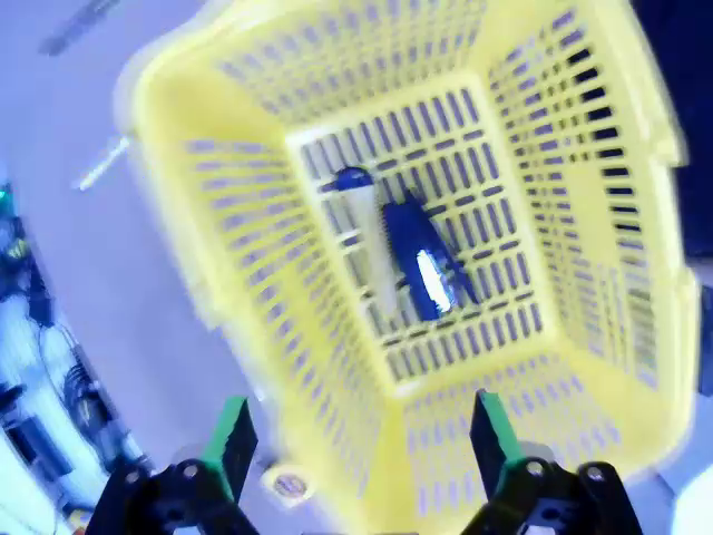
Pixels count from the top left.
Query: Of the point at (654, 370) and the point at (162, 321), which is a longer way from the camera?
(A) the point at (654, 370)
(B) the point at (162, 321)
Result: B
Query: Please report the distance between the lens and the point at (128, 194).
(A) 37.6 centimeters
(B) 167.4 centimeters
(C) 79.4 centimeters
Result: A
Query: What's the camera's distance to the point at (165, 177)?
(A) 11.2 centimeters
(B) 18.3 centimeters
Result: B
